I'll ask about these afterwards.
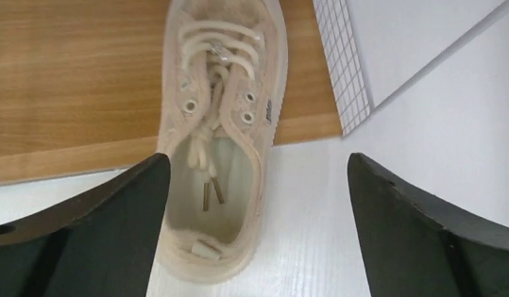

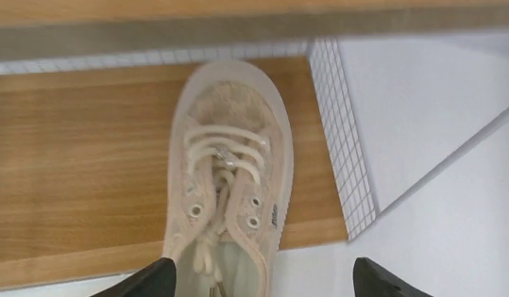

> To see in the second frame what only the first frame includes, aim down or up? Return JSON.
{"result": "down"}
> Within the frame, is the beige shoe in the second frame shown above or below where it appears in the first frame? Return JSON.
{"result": "below"}
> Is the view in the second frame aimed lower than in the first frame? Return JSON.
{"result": "no"}
